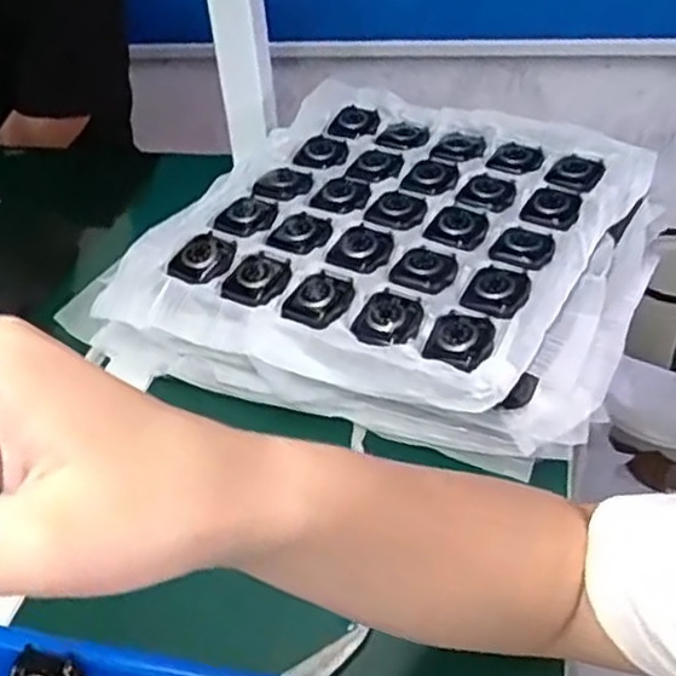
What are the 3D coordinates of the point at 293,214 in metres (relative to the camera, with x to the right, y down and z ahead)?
(-0.032, -0.088, 0.569)

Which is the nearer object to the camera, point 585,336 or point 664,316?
point 585,336

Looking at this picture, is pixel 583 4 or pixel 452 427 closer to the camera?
pixel 452 427

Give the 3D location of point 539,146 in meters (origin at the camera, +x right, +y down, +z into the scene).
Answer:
(0.151, -0.143, 0.599)

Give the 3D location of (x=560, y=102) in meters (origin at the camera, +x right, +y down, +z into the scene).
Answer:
(0.295, -0.313, 1.065)

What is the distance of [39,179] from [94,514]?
3.770 ft

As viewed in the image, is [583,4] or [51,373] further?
[583,4]

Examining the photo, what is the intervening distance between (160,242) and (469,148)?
24.4cm

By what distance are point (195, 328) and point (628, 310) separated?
279 mm

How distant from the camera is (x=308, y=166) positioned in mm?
620

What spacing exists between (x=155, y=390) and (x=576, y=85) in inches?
29.29

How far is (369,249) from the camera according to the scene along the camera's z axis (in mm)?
526

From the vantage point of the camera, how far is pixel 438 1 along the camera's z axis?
42.66 inches

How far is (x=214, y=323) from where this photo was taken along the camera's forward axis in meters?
0.508

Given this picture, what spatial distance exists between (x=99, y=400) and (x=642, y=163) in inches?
18.75

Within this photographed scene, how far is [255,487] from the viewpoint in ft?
0.703

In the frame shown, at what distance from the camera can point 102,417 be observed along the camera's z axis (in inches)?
7.52

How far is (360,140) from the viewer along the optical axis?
2.083ft

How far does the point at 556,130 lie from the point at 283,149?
8.30 inches

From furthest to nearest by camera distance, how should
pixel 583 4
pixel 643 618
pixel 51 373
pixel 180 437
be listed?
pixel 583 4
pixel 643 618
pixel 180 437
pixel 51 373

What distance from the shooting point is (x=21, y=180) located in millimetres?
1203

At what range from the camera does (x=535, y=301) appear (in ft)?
1.557

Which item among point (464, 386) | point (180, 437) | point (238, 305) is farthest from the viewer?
point (238, 305)
